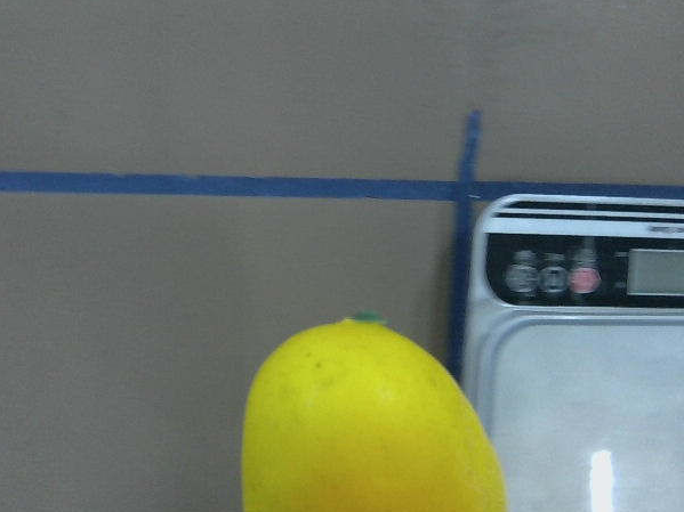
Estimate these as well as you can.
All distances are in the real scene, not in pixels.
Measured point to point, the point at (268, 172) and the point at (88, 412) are 14 centimeters apart.
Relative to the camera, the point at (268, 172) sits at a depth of 26 centimeters.
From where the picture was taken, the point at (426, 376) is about 14 centimeters away.
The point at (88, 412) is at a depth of 25 centimeters.
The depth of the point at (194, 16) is 25 centimeters.
